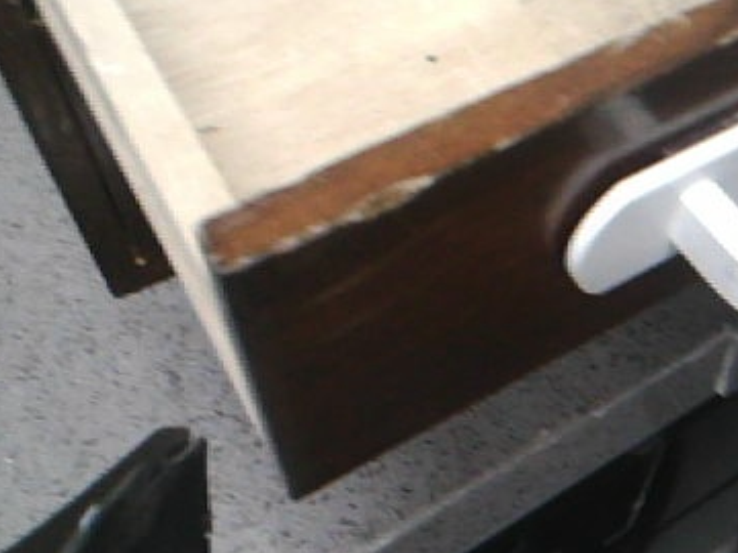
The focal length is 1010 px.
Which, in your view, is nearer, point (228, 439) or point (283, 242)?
point (283, 242)

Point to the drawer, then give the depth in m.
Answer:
(421,257), 0.149 m

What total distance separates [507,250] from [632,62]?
3.5cm

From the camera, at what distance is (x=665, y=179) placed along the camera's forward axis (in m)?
0.156

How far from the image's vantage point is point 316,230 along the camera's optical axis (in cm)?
13.4

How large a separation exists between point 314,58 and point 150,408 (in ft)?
0.449

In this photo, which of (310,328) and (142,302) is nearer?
(310,328)

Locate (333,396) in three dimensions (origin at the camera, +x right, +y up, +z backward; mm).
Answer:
(-6, -19, -168)

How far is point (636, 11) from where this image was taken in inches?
10.11

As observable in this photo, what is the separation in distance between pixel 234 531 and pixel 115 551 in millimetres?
227

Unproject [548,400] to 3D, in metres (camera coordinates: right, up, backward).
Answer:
(0.057, -0.040, -0.323)

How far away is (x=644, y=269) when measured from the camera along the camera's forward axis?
174 millimetres

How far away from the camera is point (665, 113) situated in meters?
0.151

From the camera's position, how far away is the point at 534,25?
0.257m

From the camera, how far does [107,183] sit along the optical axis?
323 mm

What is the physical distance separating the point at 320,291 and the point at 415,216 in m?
0.017

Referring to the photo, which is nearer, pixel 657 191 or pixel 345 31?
pixel 657 191

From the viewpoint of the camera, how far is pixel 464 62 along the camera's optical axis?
25.3cm
